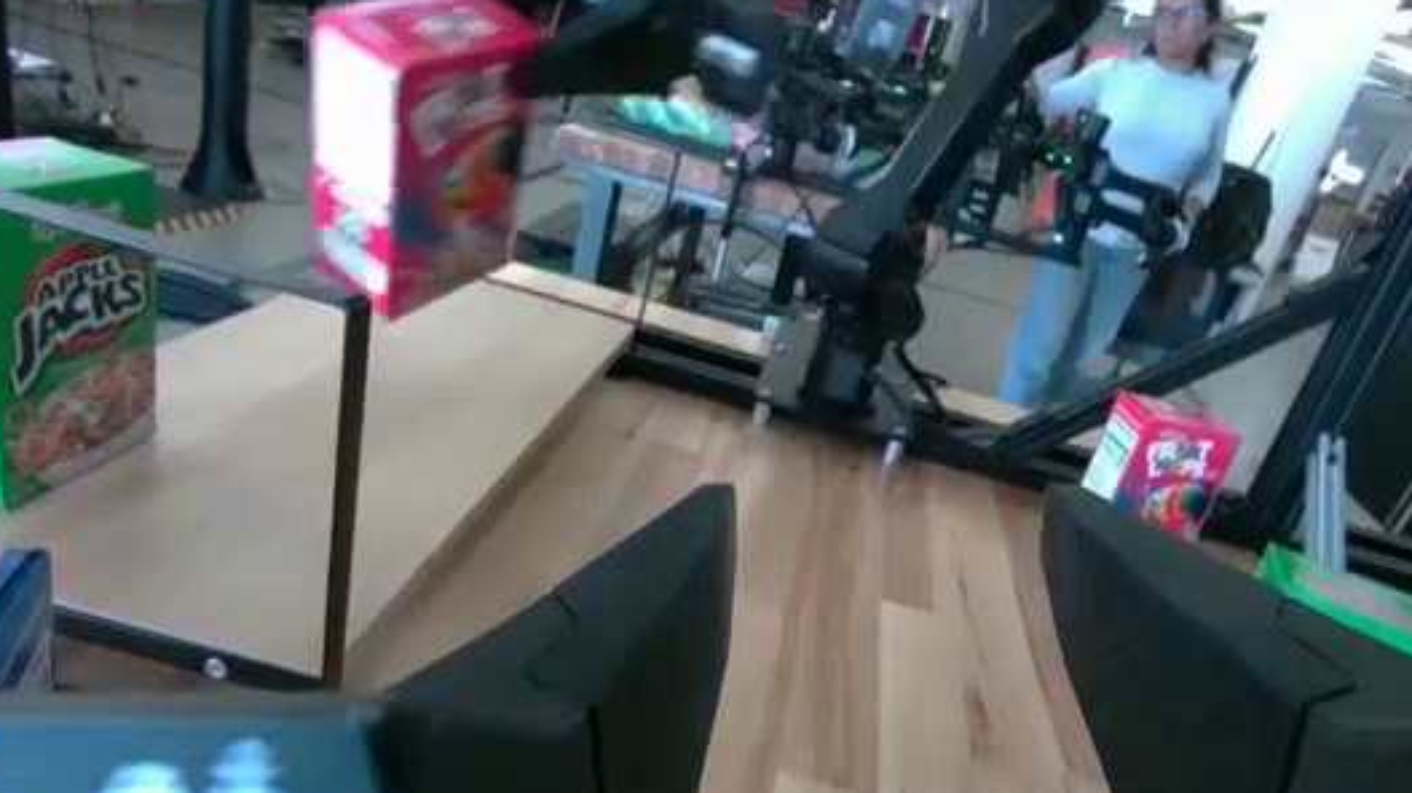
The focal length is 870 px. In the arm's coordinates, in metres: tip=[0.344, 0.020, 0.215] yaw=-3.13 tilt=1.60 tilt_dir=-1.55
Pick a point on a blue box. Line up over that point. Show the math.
Blue box: at (4, 574)
Going straight down, the gripper lands: below the image
Error right in the image ≈ -0.177 m
Error up in the image ≈ 0.073 m
Image right, in the arm's axes = (cos(yaw), sin(yaw)) = (cos(-3.13), sin(-3.13)) = (-1.000, -0.012)
Image up, in the arm's axes = (-sin(yaw), cos(yaw)) = (0.012, -1.000)
Move = error right × image right + error up × image up = -0.177 × (-1.000, -0.012) + 0.073 × (0.012, -1.000) = (0.178, -0.071) m
Goal = tip + move = (0.344, 0.020) + (0.178, -0.071) = (0.522, -0.051) m
Distance to move = √(0.178² + (-0.071)²) = 0.192 m
Lined up before the move (within 0.02 m)? 0.192 ≥ 0.02, so no
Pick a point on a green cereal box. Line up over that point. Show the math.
Green cereal box: at (57, 306)
Going straight down, the gripper lands: below the image
Error right in the image ≈ -0.273 m
Error up in the image ≈ 0.203 m
Image right, in the arm's axes = (cos(yaw), sin(yaw)) = (cos(-3.13), sin(-3.13)) = (-1.000, -0.012)
Image up, in the arm's axes = (-sin(yaw), cos(yaw)) = (0.012, -1.000)
Move = error right × image right + error up × image up = -0.273 × (-1.000, -0.012) + 0.203 × (0.012, -1.000) = (0.275, -0.200) m
Goal = tip + move = (0.344, 0.020) + (0.275, -0.200) = (0.619, -0.180) m
Distance to move = √(0.275² + (-0.200)²) = 0.340 m
Lined up before the move (within 0.02 m)? 0.340 ≥ 0.02, so no
